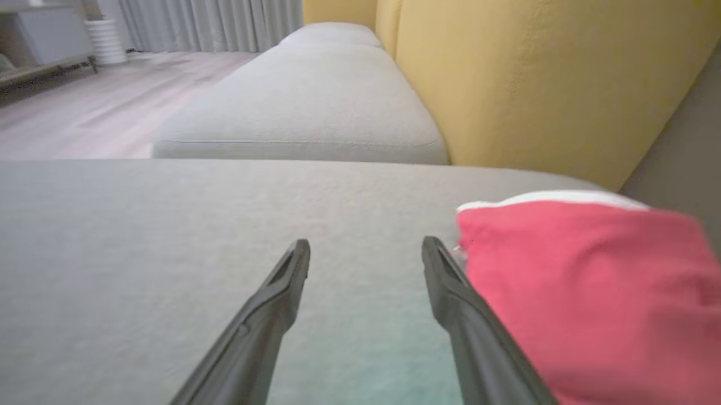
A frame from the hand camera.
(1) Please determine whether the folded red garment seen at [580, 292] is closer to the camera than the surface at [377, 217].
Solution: yes
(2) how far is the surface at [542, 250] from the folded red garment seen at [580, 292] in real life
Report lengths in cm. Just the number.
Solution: 2.8
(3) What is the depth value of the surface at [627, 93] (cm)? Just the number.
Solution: 38.3
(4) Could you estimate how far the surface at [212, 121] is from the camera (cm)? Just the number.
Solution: 50.9
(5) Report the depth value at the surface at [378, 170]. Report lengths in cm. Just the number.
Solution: 32.9
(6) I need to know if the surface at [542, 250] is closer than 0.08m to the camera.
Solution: no
